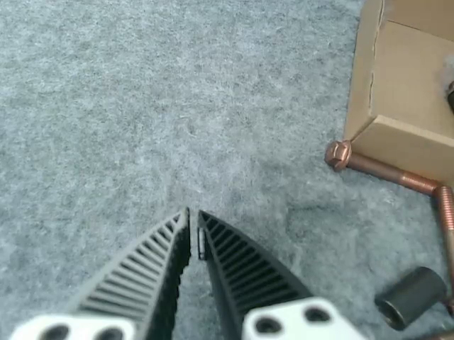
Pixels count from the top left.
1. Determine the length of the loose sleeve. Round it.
It measures roughly 4 cm.
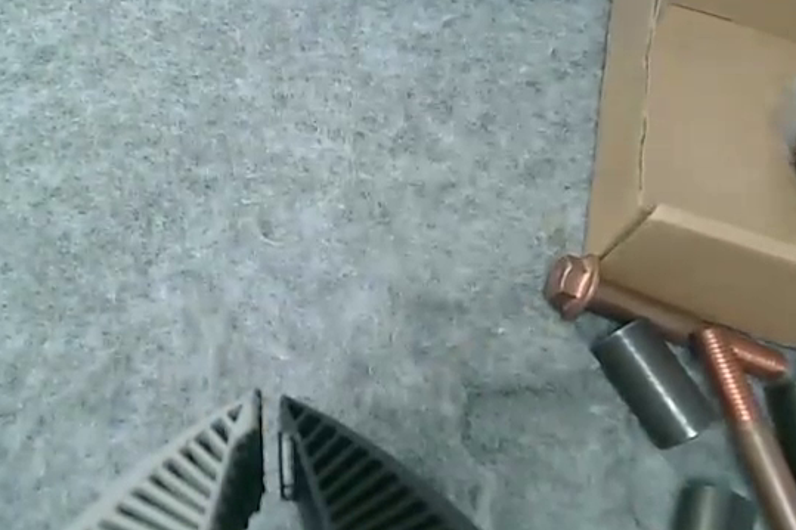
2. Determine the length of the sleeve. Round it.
It measures roughly 3 cm.
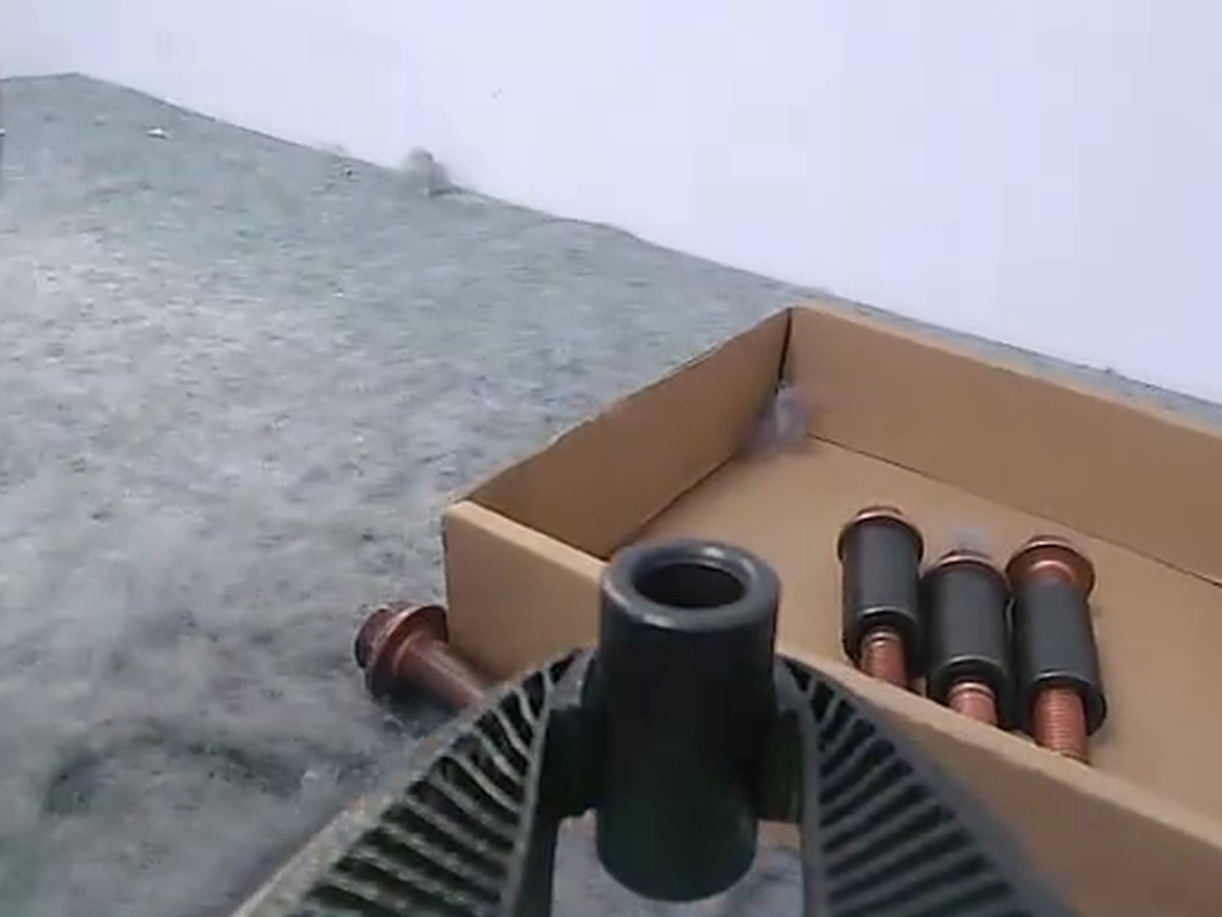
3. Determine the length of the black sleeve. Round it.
It measures roughly 4 cm.
